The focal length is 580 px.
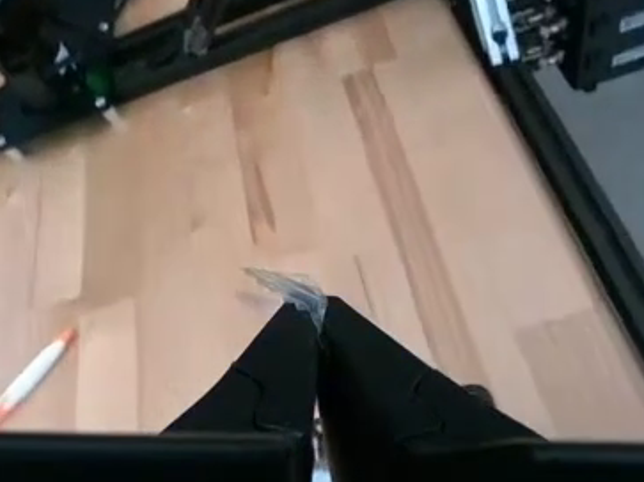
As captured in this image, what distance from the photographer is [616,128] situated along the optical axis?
4.172 ft

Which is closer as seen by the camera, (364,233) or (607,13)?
(364,233)

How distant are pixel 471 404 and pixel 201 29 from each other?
47.4 cm

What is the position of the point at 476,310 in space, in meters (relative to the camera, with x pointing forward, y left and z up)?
(0.353, -0.090, -0.041)

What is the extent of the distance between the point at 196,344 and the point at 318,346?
0.32 m

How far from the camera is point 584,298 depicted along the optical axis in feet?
1.13

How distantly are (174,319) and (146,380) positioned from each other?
1.77 inches

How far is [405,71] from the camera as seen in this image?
45.7cm

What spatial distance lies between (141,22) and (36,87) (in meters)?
0.14

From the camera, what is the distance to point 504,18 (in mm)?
428

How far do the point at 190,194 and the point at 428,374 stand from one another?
39.8 centimetres

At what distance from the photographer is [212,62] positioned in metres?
0.51

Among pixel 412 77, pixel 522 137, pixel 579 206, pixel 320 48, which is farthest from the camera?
pixel 320 48

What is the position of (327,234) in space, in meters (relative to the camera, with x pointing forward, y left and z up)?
(0.403, -0.002, 0.005)

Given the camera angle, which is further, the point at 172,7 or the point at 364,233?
the point at 172,7

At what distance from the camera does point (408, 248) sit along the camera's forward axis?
1.258ft

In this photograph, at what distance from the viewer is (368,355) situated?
0.265 feet

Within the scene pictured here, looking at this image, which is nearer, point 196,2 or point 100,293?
point 100,293

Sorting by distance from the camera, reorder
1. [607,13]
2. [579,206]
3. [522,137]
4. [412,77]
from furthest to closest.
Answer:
[607,13] > [412,77] > [522,137] > [579,206]

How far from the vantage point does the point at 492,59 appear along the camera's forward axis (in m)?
0.43

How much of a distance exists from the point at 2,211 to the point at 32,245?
0.210 ft

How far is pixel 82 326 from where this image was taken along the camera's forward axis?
415 mm

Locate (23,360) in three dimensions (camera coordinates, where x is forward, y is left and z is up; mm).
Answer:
(413, 226, -91)
